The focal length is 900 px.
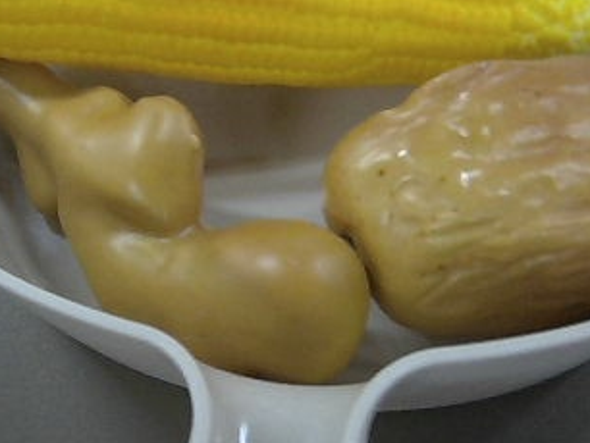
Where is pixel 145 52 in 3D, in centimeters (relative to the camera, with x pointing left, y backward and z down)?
(3.7, -22.0, -4.1)

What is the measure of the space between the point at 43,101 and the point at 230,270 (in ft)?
0.22

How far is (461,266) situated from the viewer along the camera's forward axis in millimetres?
190

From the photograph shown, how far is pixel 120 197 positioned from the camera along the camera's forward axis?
0.20 metres

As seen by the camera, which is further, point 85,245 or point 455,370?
point 85,245

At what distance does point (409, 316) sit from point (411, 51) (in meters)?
0.07

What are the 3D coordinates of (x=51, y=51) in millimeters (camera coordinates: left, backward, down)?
(60, -218, -42)

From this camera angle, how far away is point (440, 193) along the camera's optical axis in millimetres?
192

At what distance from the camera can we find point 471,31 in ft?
0.73

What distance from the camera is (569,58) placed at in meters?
0.21

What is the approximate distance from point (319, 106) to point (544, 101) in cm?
7.3

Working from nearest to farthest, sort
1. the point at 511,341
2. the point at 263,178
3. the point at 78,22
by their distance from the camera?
1. the point at 511,341
2. the point at 78,22
3. the point at 263,178

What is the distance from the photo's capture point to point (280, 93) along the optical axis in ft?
0.84

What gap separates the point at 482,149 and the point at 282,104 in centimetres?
7.7

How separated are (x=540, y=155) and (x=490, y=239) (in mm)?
21

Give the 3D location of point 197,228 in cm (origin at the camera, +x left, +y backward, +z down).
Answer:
(2.2, -20.5, 0.2)

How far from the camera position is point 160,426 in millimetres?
221

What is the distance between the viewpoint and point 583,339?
0.17m

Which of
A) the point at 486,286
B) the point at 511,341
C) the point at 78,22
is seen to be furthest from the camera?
the point at 78,22

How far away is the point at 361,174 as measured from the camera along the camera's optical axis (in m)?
0.20

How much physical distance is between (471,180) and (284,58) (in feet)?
0.20

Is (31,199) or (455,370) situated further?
(31,199)

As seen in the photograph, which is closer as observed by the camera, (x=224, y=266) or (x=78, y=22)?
(x=224, y=266)
